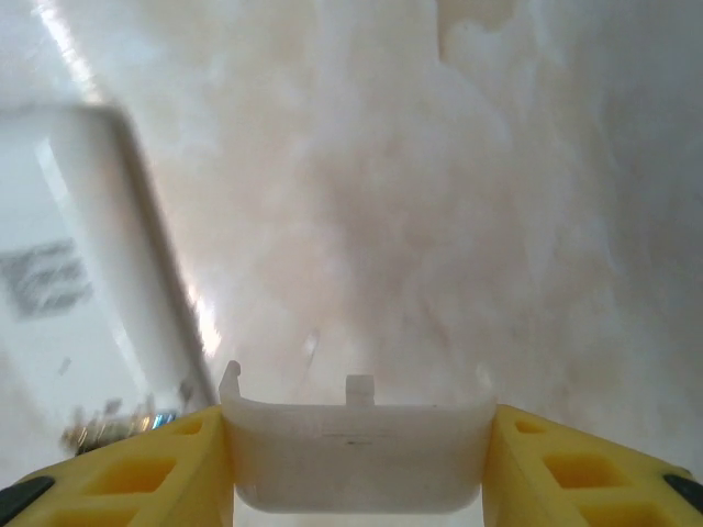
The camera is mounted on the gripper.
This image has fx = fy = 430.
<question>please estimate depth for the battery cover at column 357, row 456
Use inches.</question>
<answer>Around 3 in.</answer>
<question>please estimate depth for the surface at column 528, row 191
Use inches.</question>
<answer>Around 6 in.</answer>
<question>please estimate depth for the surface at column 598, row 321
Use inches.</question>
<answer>Around 6 in.</answer>
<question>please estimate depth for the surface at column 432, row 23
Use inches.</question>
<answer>Around 5 in.</answer>
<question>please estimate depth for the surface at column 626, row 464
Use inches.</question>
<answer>Around 3 in.</answer>
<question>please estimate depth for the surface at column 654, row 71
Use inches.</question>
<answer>Around 5 in.</answer>
